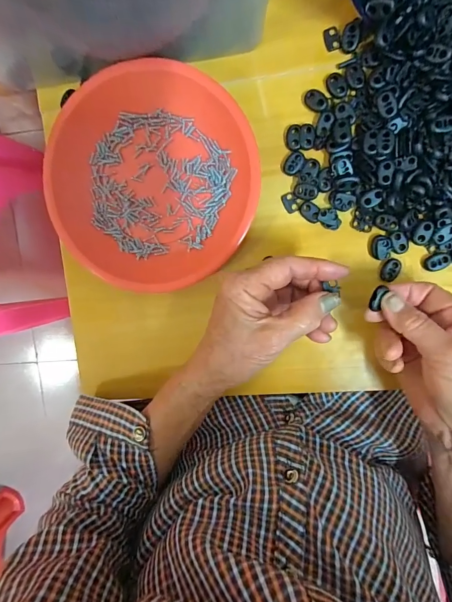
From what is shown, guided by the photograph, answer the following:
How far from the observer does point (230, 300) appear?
240 millimetres

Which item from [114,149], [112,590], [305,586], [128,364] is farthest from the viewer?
[128,364]

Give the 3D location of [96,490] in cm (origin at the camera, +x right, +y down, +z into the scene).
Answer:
(-11.6, 17.0, 29.9)

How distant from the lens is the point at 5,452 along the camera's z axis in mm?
1253

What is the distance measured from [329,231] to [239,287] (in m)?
0.12

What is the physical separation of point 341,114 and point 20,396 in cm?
144.0

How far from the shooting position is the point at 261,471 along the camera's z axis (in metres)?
0.27

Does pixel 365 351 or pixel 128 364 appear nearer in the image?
pixel 365 351

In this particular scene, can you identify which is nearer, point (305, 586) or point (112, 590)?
point (305, 586)

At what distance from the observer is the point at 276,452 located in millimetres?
282

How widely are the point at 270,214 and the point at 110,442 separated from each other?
0.25m

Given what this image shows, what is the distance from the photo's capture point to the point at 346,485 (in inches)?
10.84

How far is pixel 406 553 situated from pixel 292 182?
331 mm

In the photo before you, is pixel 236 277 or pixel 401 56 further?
pixel 401 56

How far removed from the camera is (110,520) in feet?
0.94

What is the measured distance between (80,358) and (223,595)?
0.817ft

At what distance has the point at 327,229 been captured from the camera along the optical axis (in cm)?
30.9

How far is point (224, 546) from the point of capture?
233 mm

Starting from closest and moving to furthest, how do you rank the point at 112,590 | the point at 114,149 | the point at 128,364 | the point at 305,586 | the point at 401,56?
the point at 305,586, the point at 112,590, the point at 401,56, the point at 114,149, the point at 128,364

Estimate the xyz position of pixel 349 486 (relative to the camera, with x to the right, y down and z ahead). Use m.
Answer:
(0.102, 0.154, 0.276)

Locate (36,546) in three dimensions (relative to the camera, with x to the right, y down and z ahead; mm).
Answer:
(-143, 184, 250)

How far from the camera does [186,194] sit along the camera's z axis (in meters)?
0.32
